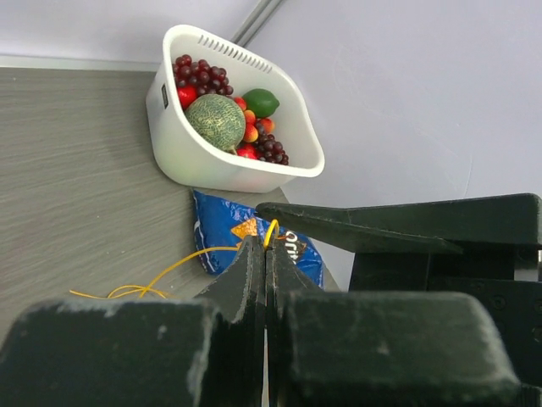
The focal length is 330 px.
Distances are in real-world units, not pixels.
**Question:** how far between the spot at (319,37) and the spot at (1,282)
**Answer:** 69.7 cm

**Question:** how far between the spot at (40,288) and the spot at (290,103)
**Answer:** 59.7 cm

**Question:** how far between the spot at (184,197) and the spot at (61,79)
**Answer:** 28.0 cm

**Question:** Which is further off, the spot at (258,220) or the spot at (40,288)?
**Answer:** The spot at (258,220)

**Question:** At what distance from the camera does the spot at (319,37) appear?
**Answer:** 71.1 cm

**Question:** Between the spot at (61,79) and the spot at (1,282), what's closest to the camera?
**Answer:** The spot at (1,282)

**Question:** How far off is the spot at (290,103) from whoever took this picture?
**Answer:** 77.1 cm

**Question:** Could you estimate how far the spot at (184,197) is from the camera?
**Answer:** 61.0 cm

